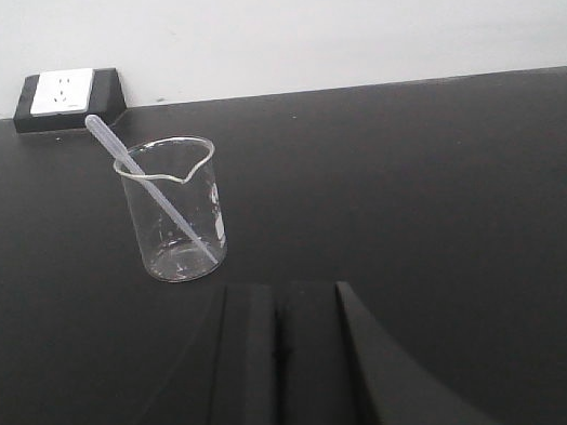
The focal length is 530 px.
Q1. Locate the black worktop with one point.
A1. (455, 186)

